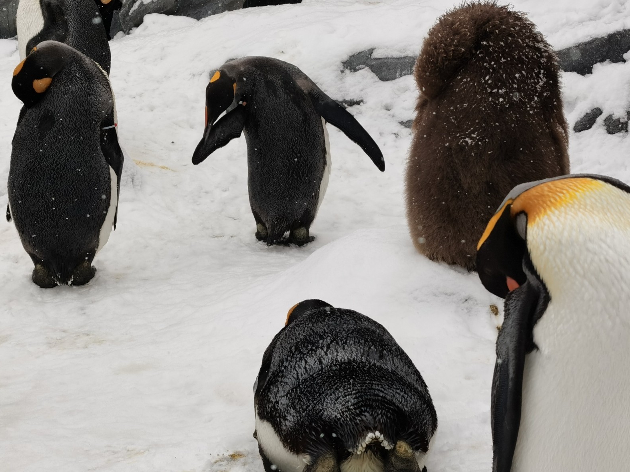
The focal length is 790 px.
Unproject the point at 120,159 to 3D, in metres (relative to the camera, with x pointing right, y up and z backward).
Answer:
(-0.97, 0.38, -3.97)

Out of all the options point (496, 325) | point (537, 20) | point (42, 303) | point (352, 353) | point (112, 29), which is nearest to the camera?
point (352, 353)

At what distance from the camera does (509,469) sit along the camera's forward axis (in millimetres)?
1516

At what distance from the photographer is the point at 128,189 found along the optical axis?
459cm

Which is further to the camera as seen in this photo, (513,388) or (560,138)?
(560,138)

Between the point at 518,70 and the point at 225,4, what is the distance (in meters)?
5.15

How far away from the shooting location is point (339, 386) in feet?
6.21

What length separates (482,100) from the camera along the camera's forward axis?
2.81m

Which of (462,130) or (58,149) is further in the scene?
(58,149)

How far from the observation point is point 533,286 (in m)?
1.53

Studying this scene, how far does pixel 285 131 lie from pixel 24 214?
4.42 feet

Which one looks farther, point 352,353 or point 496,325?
point 496,325

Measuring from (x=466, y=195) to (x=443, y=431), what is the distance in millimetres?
965

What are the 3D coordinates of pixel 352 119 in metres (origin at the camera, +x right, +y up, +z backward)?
(0.20, 0.62, -4.17)

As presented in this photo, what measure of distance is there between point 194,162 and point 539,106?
199 centimetres

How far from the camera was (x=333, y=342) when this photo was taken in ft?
6.67

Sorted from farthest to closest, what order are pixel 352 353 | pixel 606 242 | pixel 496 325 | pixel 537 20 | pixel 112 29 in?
pixel 112 29, pixel 537 20, pixel 496 325, pixel 352 353, pixel 606 242

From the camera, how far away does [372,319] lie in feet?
7.63

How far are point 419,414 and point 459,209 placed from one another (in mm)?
1107

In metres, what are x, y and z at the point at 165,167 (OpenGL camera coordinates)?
(-0.92, 0.43, -4.89)

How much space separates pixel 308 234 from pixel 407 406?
245 centimetres

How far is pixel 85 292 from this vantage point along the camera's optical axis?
148 inches

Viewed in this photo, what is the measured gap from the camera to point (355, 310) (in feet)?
9.21
